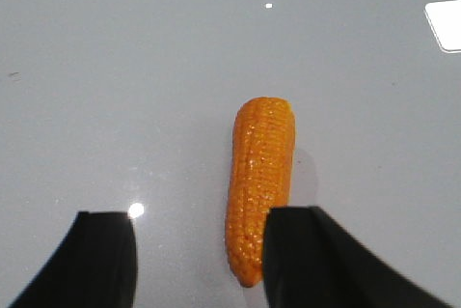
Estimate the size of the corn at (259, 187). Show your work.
Actual size ~ 13.2 cm
Edge pixels: (251, 286), (267, 97)
Apparent size = sqrt((267 - 251)**2 + (286 - 97)**2) = 190 px
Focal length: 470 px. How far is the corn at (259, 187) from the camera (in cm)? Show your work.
Depth = focal length * actual size / apparent size = 470 * 13.2 / 190 = 32.7 cm
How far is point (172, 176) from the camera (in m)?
0.364
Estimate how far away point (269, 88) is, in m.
0.410
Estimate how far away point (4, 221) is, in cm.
35.8
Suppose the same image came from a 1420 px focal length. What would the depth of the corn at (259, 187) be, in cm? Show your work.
Depth = focal length * actual size / apparent size = 1420 * 13.2 / 190 = 98.7 cm
